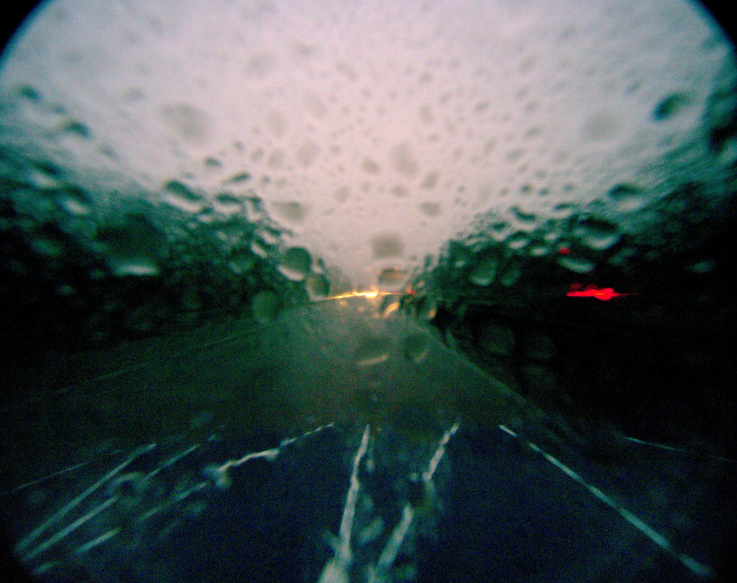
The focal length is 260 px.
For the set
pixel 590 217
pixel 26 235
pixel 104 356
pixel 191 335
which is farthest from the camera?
pixel 590 217

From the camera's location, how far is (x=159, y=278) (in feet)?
139

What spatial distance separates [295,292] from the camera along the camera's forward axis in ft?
237

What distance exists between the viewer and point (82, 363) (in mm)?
7045

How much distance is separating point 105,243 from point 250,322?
230 feet

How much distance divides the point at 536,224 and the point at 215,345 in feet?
300

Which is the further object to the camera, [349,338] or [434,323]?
[434,323]

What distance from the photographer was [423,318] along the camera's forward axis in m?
14.2

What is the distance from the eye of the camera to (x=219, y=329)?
1374 cm

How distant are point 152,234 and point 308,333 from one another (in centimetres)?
4942

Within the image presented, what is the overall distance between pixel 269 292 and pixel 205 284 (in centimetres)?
1309

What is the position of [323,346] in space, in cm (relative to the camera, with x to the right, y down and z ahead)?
(-147, 166, 818)

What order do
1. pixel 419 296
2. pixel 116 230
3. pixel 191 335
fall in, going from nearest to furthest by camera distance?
1. pixel 191 335
2. pixel 419 296
3. pixel 116 230

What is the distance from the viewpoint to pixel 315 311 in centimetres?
2463

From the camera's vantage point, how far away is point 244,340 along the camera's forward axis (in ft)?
32.1

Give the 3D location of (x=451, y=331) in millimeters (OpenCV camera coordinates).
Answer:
(3118, 1403, 9841)

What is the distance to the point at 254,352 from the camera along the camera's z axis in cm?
756

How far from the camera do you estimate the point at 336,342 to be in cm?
873

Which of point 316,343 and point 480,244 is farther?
point 480,244

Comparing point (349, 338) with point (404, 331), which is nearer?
point (349, 338)

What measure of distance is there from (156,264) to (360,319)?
51.3 metres

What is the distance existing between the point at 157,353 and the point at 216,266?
161 ft

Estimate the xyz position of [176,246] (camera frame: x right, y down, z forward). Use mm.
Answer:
(-33924, -8264, 45292)
